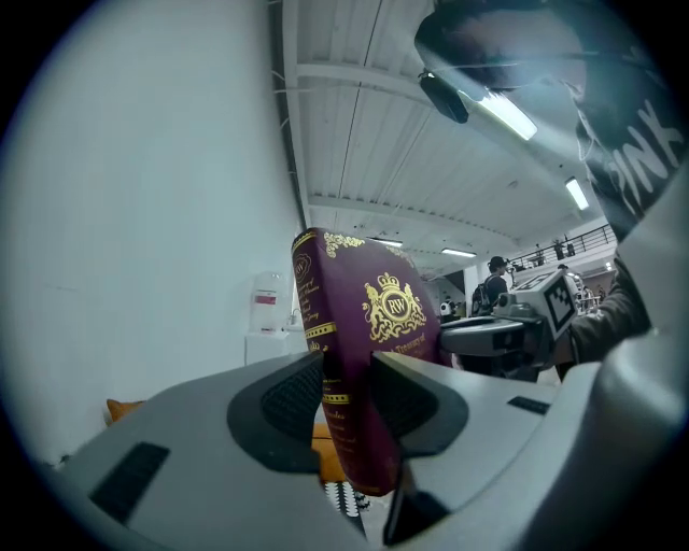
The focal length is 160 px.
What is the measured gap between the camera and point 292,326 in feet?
7.11

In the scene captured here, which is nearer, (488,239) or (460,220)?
(460,220)

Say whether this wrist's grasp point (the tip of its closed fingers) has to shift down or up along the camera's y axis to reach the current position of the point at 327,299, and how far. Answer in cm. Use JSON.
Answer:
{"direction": "up", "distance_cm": 3.6}

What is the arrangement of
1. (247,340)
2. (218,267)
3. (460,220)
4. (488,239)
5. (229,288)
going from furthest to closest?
(488,239) > (460,220) > (247,340) > (229,288) > (218,267)

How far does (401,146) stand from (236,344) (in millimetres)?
2554

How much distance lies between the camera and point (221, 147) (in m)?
0.58

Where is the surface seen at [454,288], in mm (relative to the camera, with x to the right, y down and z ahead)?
(4725, 603, 6243)

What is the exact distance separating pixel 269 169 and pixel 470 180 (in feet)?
8.93

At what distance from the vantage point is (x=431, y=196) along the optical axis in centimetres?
243.1

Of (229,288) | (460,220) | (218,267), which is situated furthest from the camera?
(460,220)

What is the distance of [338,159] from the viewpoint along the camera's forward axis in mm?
1871

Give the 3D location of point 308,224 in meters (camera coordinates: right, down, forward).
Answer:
(-0.734, -1.011, 3.115)

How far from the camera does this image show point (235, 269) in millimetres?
938

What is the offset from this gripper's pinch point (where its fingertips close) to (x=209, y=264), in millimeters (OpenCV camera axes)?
(-689, -108, 566)

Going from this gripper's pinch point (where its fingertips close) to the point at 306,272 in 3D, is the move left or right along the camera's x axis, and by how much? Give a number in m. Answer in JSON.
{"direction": "left", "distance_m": 0.037}

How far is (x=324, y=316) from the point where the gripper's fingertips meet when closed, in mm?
33

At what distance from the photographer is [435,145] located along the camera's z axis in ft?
4.93

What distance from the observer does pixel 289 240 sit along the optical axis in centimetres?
235.1

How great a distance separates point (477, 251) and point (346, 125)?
4.91 m

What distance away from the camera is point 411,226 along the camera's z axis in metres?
3.37

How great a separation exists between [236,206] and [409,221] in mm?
2917

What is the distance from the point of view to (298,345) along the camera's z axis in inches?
84.88

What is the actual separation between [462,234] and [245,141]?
4.33 meters

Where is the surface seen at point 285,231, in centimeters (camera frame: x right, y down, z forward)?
(-81.7, -59.4, 212.1)

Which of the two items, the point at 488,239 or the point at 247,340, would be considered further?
the point at 488,239

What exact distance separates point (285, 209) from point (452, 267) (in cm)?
596.5
